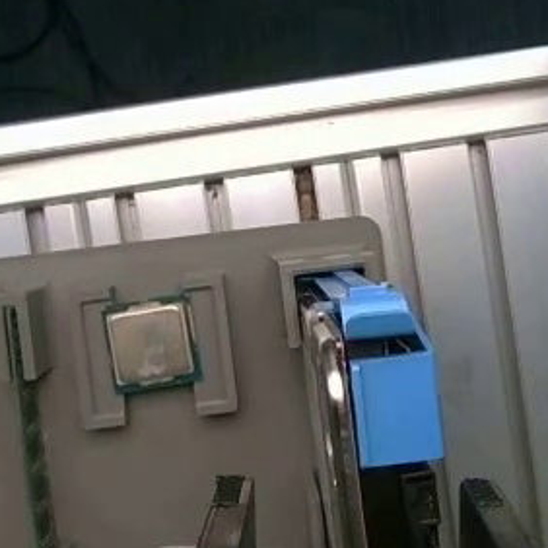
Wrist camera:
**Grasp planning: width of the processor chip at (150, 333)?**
I'd say 1.3 inches.

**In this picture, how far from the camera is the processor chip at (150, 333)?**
Close to 12.7 inches.

